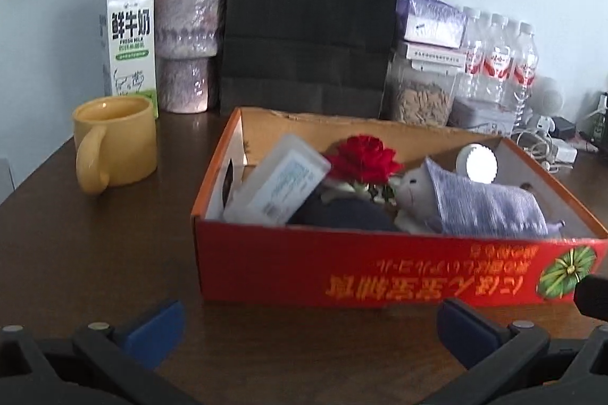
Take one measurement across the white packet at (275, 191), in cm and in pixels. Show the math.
Physical span ~ 4.5 cm
Edges: (253, 170), (296, 211)
Span in pixels = sqrt((296 - 253)**2 + (211 - 170)**2) = 59 px
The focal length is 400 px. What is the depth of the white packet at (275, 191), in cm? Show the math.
Depth = focal length * physical span / span in pixels = 400 * 4.5 / 59 = 30.5 cm
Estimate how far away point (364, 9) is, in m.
0.537
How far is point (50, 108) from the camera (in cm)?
68.7
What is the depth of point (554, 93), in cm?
65.6
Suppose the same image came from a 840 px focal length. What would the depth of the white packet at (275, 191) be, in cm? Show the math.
Depth = focal length * physical span / span in pixels = 840 * 4.5 / 59 = 64.1 cm
